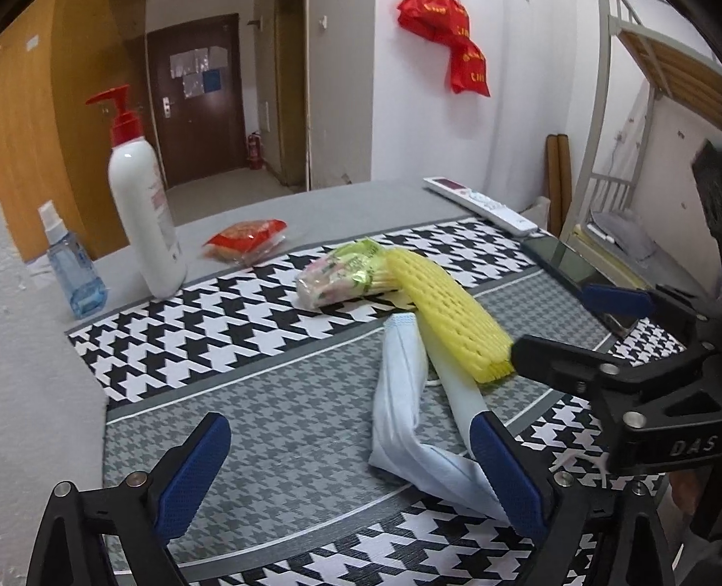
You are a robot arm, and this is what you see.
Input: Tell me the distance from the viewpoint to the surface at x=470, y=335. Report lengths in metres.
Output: 0.170 metres
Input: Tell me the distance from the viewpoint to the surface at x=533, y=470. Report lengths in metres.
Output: 0.068 metres
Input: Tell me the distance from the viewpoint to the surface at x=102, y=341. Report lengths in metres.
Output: 0.198 metres
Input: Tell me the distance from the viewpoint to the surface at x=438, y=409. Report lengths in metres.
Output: 0.168 metres
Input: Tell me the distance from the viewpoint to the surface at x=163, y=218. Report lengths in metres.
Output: 0.219 metres
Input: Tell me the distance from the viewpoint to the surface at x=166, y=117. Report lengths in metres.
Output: 2.479 metres
